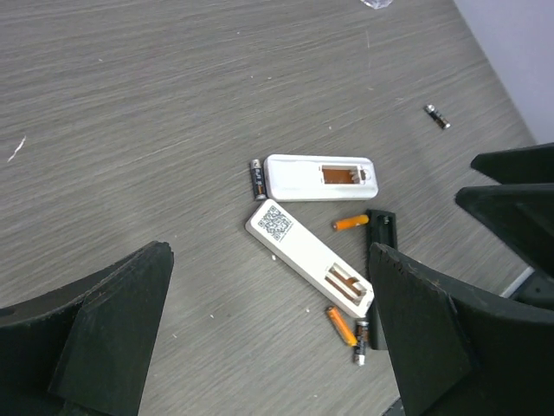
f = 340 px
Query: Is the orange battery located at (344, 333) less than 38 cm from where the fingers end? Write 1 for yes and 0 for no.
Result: 1
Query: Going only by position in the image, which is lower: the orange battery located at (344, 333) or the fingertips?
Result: the orange battery located at (344, 333)
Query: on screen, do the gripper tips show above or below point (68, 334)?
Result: above
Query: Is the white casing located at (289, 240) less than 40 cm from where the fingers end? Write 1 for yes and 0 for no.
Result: 1
